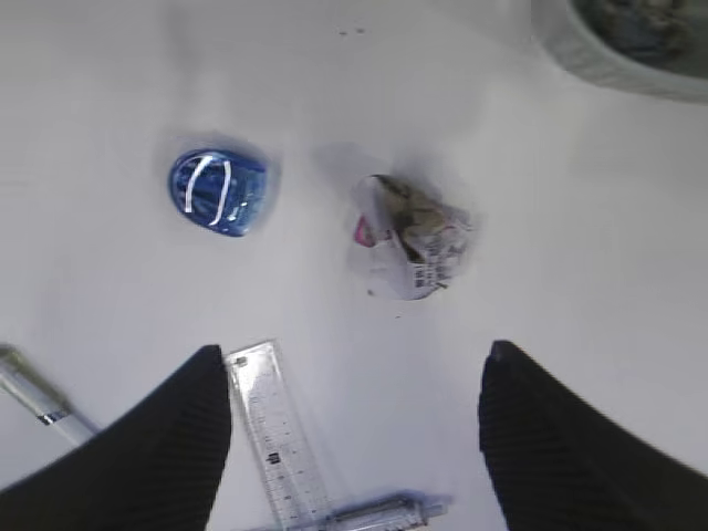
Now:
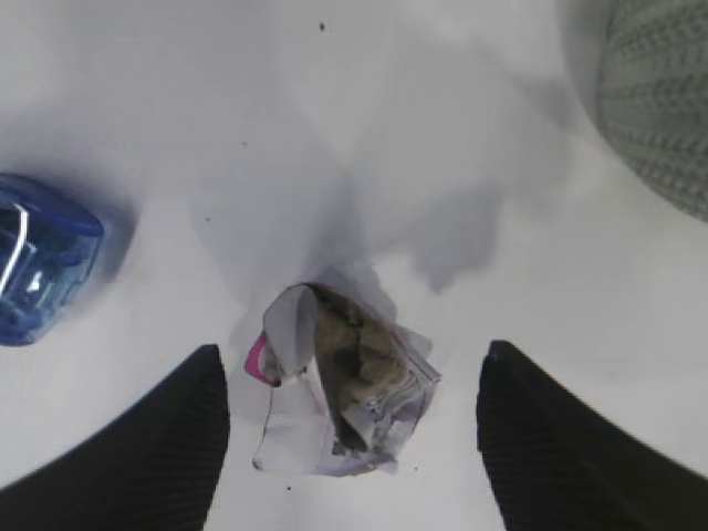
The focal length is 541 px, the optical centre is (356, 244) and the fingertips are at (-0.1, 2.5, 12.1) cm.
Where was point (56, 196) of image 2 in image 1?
[239, 156]
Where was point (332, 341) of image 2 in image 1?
[394, 204]
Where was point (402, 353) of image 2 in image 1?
[440, 210]
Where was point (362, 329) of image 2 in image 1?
[411, 198]
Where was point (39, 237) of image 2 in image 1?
[236, 175]
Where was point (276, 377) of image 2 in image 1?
[372, 242]
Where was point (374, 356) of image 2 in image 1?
[420, 211]
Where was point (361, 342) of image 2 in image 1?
[412, 206]
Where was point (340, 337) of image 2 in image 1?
[398, 201]
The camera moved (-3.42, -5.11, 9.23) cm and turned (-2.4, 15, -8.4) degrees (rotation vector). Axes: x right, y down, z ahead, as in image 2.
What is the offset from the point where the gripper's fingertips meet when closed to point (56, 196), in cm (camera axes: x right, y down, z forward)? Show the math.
Match in image 1: (239, 156)
Lens distortion: small
Corrected for the turn = (239, 156) rotated by (2.4, -15, 8.4) degrees = (95, 94)
Parallax in y = 94 - 196 = -102 px
Pixels from centre = 94 - 244 = -150 px
Depth = (focal length * move down - pixels from centre * move ahead) / parallax = (541 * (-5.11) - (-150) * 9.23) / (-102) = (-2764.51 - (-1384.5)) / (-102) = -1380.01 / (-102) = 13.5 cm
Right of the camera = (x - centre x) * depth / focal length = (56 - 356) * 13.5 / 541 = -7.5 cm
Down from the camera = (y - centre y) * depth / focal length = (196 - 244) * 13.5 / 541 = -1.2 cm
From the fingertips = (right, down, depth) - fingertips = (-7.5, -1.2, 13.5) - (-0.1, 2.5, 12.1) = (-7.4, -3.7, 1.4) cm
Is that point where the fingertips would close? no
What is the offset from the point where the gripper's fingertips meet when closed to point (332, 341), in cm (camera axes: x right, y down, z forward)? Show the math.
Match in image 1: (394, 204)
Lens distortion: small
Corrected for the turn = (394, 204) rotated by (2.4, -15, 8.4) degrees = (259, 176)
Parallax in y = 176 - 341 = -165 px
Pixels from centre = 176 - 244 = -68 px
Depth = (focal length * move down - pixels from centre * move ahead) / parallax = (541 * (-5.11) - (-68) * 9.23) / (-165) = (-2764.51 - (-627.64)) / (-165) = -2136.87 / (-165) = 13.0 cm
Right of the camera = (x - centre x) * depth / focal length = (332 - 356) * 13.0 / 541 = -0.6 cm
Down from the camera = (y - centre y) * depth / focal length = (341 - 244) * 13.0 / 541 = 2.3 cm
From the fingertips = (right, down, depth) - fingertips = (-0.6, 2.3, 13.0) - (-0.1, 2.5, 12.1) = (-0.5, -0.2, 0.9) cm
Is that point where the fingertips would close? maybe
